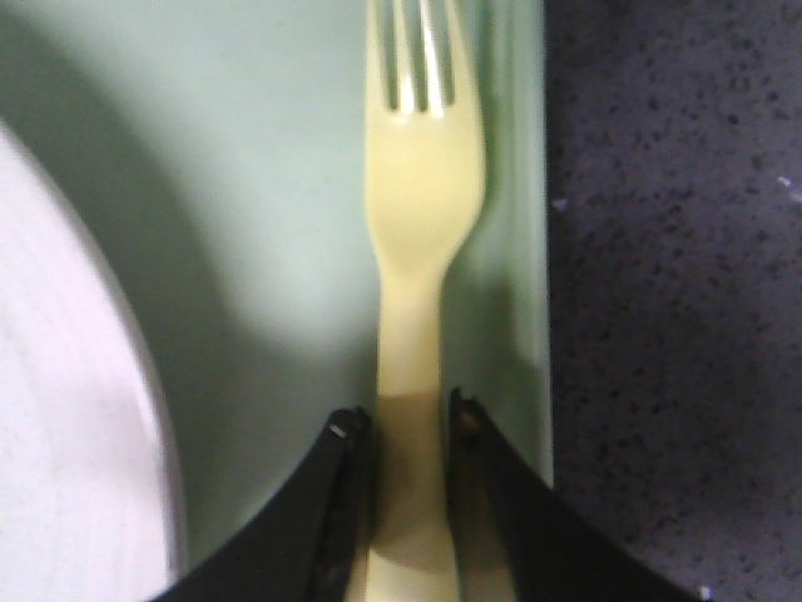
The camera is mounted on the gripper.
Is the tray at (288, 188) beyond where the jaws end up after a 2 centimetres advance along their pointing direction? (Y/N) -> Y
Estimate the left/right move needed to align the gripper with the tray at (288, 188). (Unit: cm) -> left by 2.6
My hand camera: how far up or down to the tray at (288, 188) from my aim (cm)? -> up by 4.4
